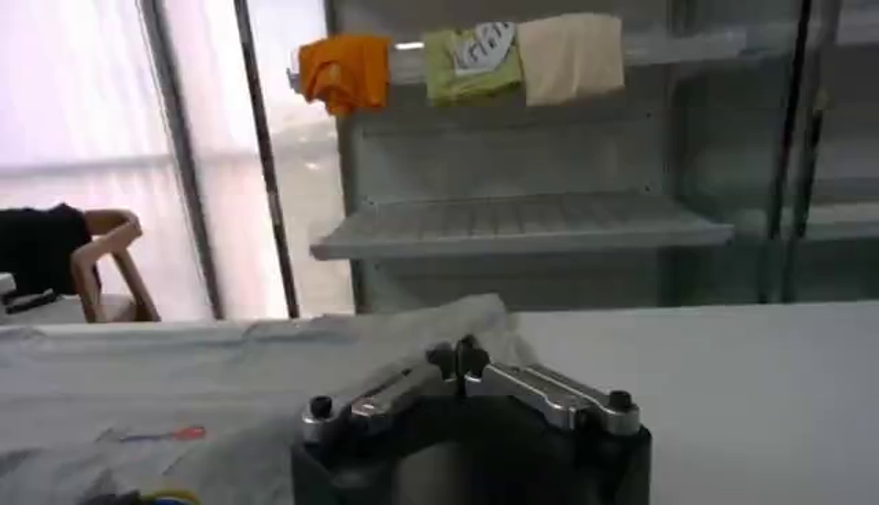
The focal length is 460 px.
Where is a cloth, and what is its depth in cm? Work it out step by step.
Location: (572, 43)
Edge pixels: (522, 65), (621, 50)
Span in pixels = √((621 − 522)² + (65 − 50)²) = 100 px
Actual span ≈ 18.8 cm
Depth = focal length × actual span ÷ span in pixels = 460 × 18.8 ÷ 100 = 86.5 cm
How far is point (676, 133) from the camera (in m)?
1.20
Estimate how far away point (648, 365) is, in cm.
35.0
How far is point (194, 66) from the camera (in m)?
1.56
